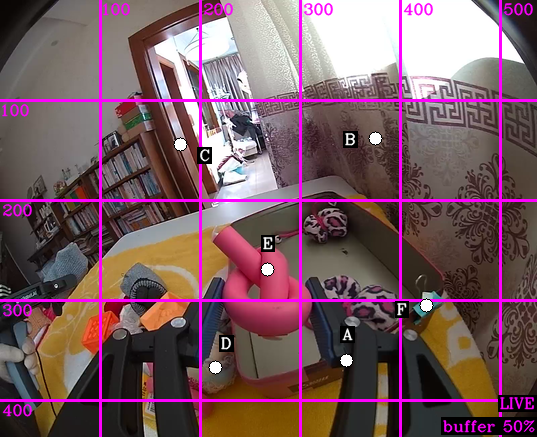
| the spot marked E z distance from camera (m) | 0.111 |
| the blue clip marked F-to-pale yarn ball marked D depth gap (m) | 0.031 |
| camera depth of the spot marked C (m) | 1.553 |
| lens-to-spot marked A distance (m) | 0.062 |
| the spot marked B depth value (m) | 0.303 |
